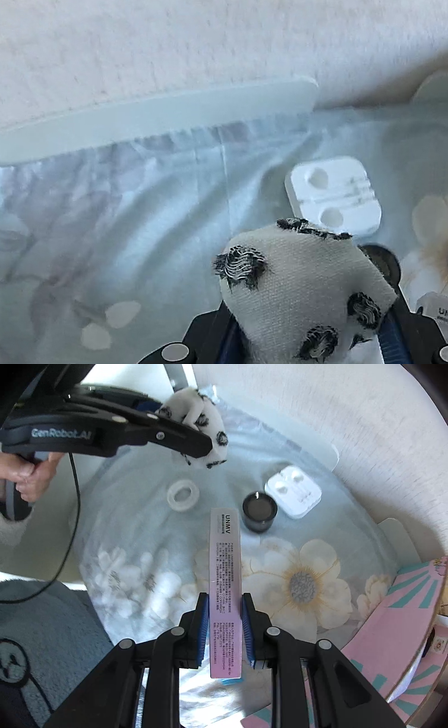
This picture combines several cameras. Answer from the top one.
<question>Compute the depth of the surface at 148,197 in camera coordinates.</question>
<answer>27.2 cm</answer>
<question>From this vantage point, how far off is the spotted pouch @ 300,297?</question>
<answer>8.8 cm</answer>
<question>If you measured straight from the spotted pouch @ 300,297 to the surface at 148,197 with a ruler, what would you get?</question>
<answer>20.0 cm</answer>
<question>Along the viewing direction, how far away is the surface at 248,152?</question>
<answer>29.1 cm</answer>
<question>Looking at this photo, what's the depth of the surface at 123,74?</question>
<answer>23.4 cm</answer>
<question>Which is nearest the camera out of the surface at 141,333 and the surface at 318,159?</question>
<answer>the surface at 141,333</answer>
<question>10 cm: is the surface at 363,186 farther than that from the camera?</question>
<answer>yes</answer>
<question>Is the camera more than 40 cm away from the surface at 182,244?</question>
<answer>no</answer>
